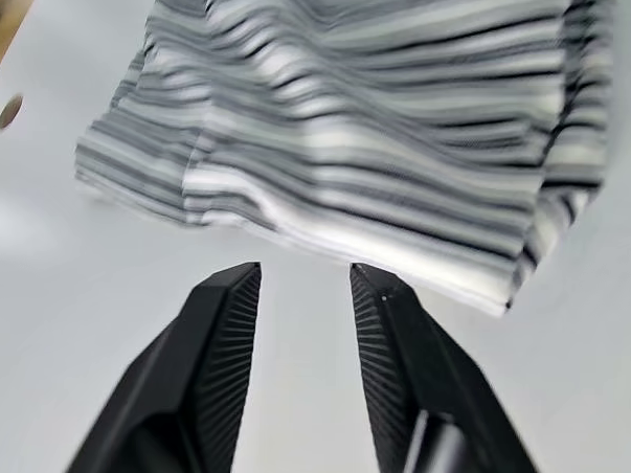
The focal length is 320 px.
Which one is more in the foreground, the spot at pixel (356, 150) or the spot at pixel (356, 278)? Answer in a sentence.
The spot at pixel (356, 278) is nearer the lens.
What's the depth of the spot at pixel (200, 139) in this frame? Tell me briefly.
Depth: 199 millimetres.
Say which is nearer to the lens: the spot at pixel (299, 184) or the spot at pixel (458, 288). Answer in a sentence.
I'd say the spot at pixel (458, 288).
